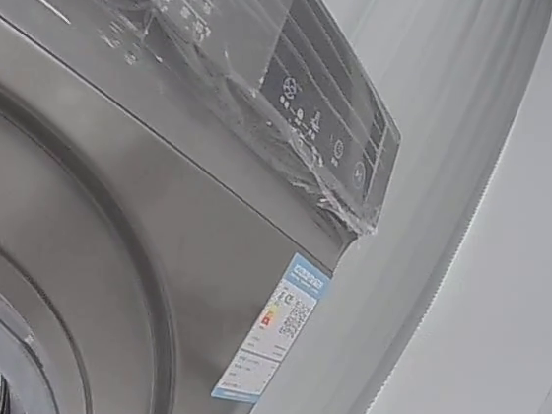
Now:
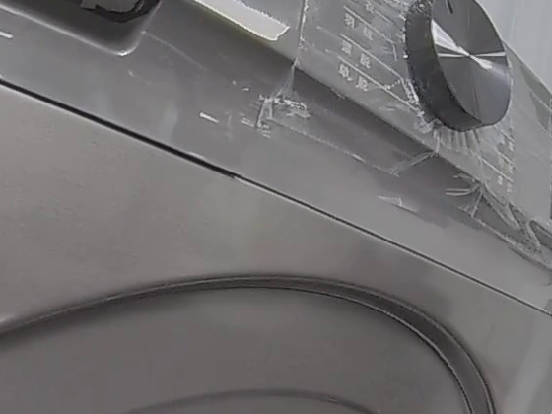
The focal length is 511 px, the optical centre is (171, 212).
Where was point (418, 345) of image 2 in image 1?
[61, 178]
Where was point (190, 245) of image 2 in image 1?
out of view
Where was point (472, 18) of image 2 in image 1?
out of view
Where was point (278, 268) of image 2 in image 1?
out of view
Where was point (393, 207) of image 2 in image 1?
out of view
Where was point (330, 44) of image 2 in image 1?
out of view
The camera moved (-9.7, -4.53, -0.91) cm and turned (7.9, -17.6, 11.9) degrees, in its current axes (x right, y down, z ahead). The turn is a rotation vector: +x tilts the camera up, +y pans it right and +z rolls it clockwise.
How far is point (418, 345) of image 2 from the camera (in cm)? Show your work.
In image 1: (61, 178)
Lens distortion: too large to triangulate
Depth ≈ 22.5 cm
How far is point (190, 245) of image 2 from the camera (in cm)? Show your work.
In image 1: out of view, so can't triangulate
Depth ≈ 15.7 cm
